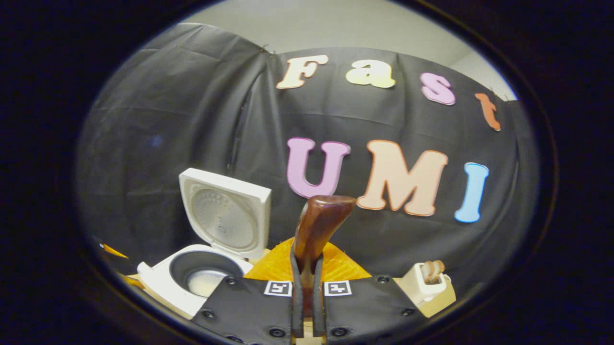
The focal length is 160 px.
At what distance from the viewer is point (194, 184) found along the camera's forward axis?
0.871 feet

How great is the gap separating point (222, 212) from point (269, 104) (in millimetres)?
714

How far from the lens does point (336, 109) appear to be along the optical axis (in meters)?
0.64

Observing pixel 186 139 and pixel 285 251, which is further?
pixel 186 139

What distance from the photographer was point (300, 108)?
706mm

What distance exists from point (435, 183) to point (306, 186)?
0.58 meters

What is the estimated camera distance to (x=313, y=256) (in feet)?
0.31

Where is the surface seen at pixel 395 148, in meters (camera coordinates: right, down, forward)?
(0.355, -0.125, 0.539)

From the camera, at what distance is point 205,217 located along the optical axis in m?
0.30

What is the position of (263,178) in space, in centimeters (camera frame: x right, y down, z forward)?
(-21.4, 1.6, 74.7)

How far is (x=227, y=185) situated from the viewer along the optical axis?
262 millimetres

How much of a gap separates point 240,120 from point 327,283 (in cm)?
91.6

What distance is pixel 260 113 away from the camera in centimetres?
76.7

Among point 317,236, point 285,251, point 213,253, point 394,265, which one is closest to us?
point 317,236

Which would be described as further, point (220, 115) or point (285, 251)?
point (220, 115)

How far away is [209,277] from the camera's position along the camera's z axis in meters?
0.28

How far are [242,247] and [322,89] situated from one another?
0.81 meters

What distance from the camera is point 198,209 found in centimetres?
29.2

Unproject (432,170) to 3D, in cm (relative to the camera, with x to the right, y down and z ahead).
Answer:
(52.3, -2.7, 48.1)

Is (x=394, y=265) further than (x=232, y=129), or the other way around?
(x=232, y=129)

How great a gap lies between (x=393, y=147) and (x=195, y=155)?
897 millimetres

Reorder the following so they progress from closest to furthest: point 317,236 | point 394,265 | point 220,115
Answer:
point 317,236 → point 394,265 → point 220,115

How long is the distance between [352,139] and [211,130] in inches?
27.88
